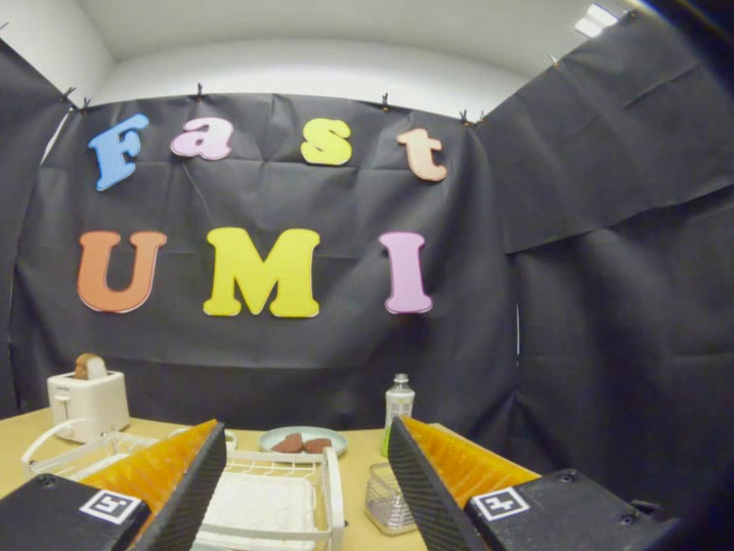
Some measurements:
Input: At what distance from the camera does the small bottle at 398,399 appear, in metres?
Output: 0.631 metres
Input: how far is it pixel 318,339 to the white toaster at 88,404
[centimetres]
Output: 66.3 centimetres
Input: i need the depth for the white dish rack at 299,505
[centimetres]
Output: 35.5 centimetres
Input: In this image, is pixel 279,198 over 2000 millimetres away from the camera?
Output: no
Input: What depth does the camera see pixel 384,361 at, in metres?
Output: 0.989 metres
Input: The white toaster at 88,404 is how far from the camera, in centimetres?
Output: 43.4 centimetres
